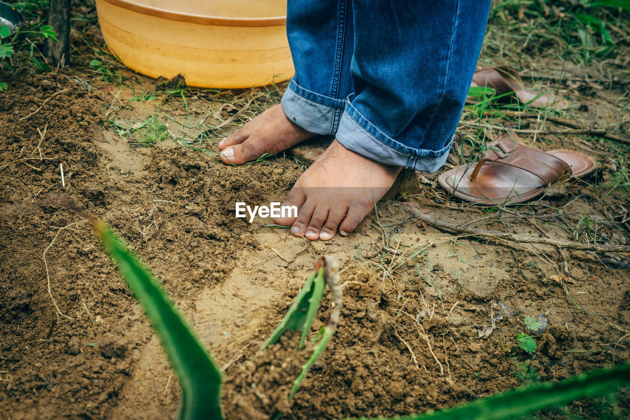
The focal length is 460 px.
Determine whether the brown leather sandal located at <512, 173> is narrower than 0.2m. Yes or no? yes
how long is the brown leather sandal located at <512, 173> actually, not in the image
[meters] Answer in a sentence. The physical length of the brown leather sandal located at <512, 173> comes to roughly 0.250m.
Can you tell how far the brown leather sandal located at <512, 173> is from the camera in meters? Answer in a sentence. The brown leather sandal located at <512, 173> lies at roughly 0.765m from the camera.
